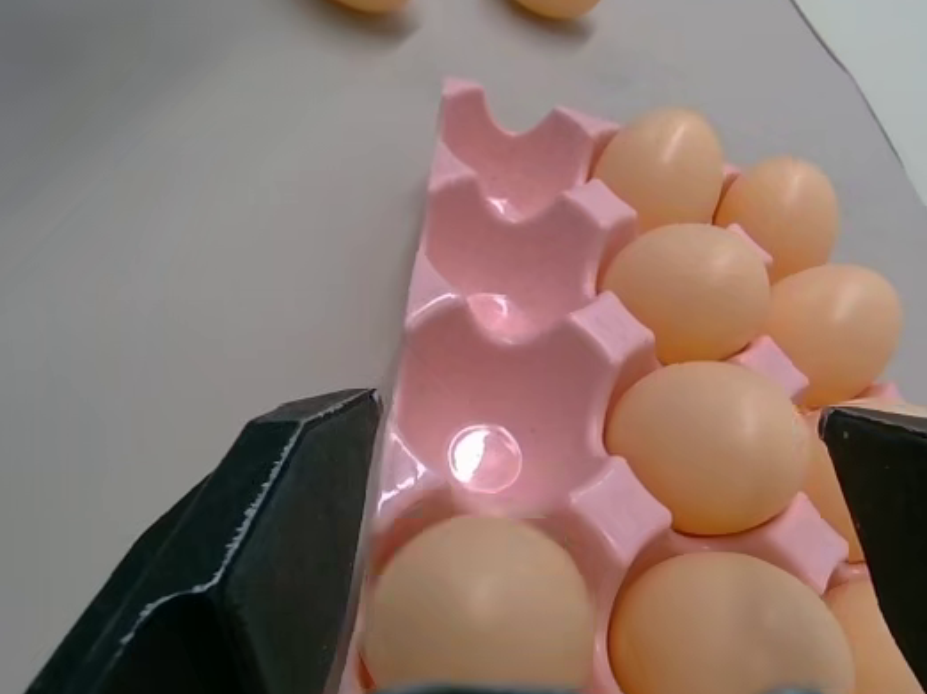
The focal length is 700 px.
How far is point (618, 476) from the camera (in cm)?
14.0
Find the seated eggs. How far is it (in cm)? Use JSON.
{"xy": [476, 599], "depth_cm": 10.8}
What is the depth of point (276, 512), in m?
0.066
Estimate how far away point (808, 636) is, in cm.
12.2
